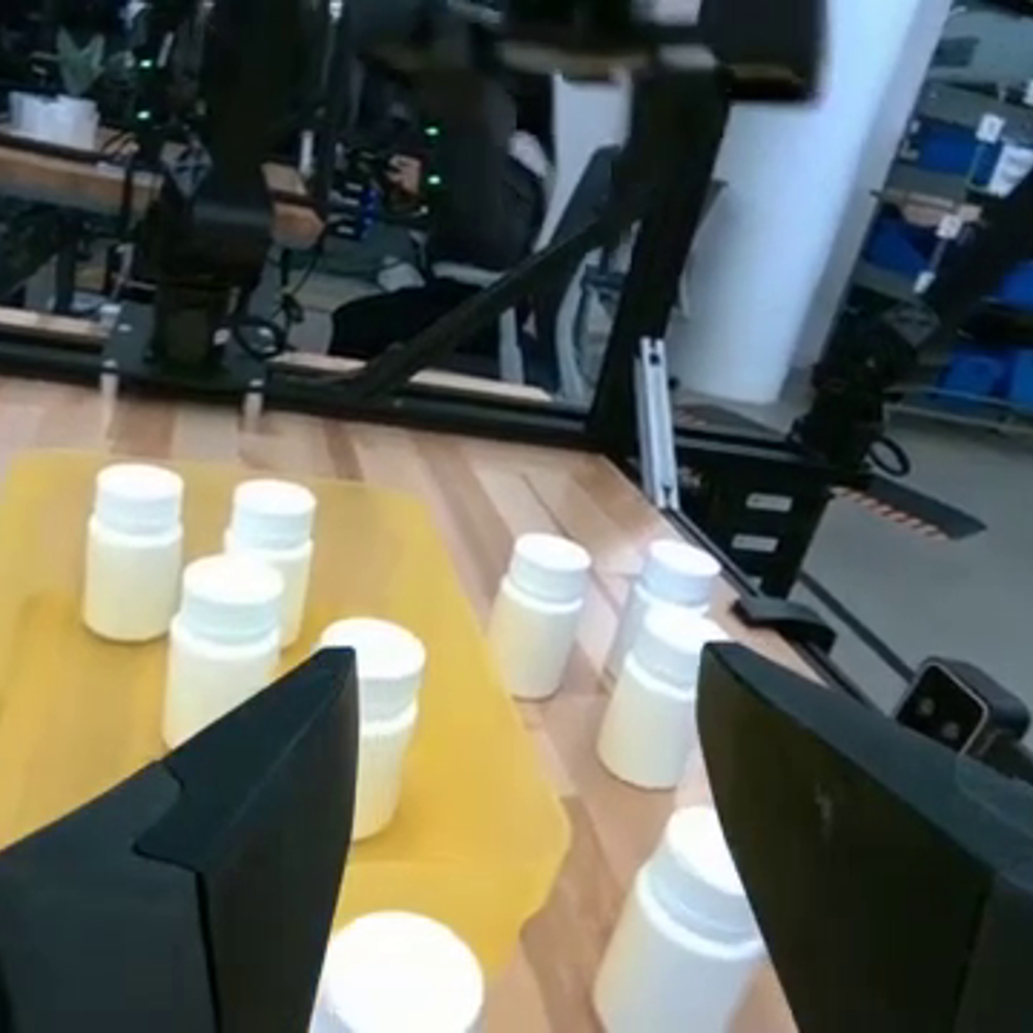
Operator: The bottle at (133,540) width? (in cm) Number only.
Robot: 3.8
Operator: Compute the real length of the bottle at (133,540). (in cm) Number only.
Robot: 7.7
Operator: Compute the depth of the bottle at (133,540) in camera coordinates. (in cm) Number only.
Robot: 38.9
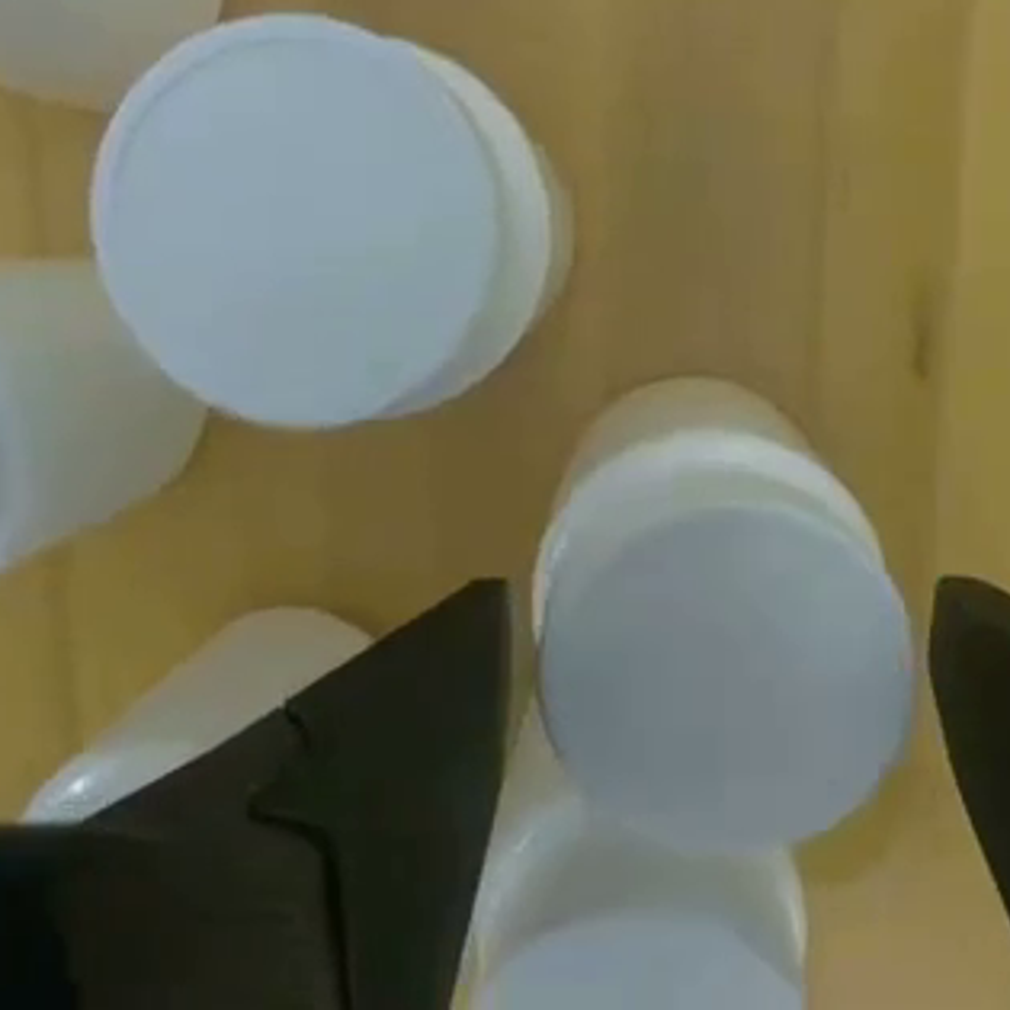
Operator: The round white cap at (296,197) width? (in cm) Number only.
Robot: 3.5
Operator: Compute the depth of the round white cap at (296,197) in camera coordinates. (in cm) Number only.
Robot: 8.9
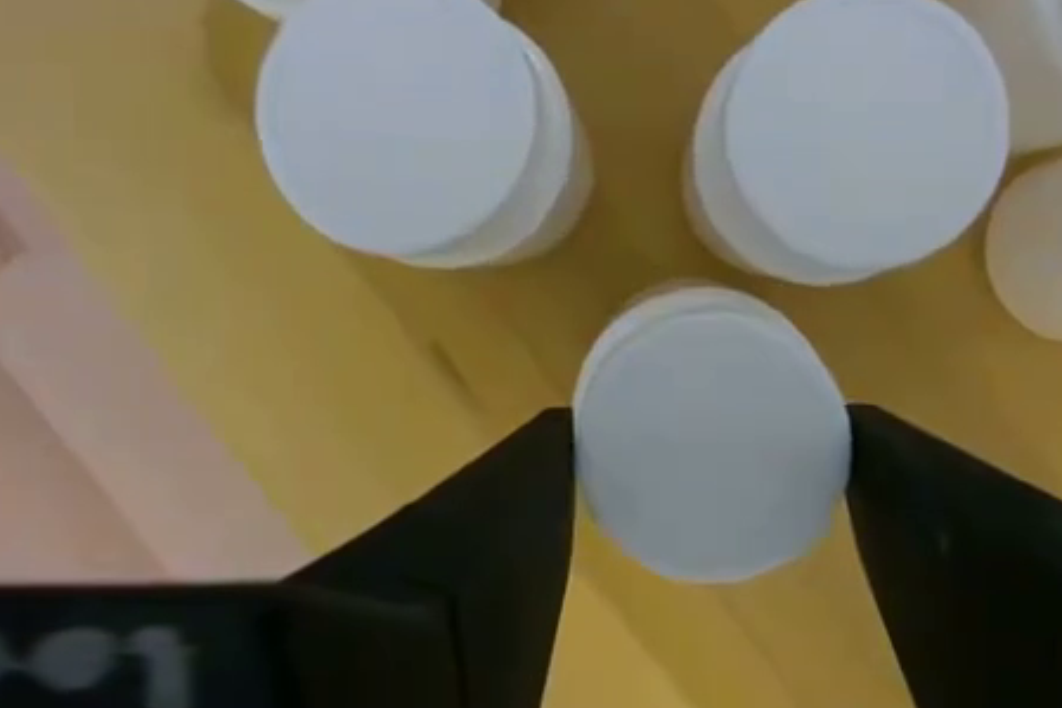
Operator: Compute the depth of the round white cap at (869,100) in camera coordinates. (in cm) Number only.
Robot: 9.4
